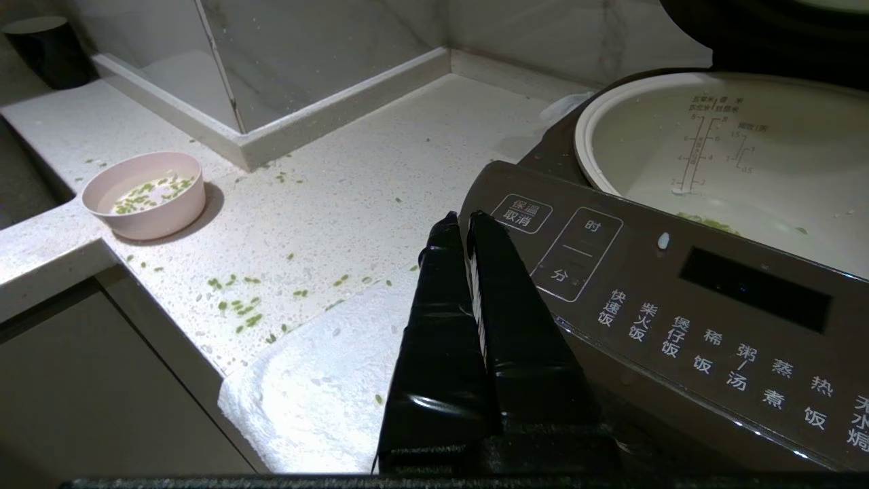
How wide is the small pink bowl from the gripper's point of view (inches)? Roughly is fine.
about 5 inches
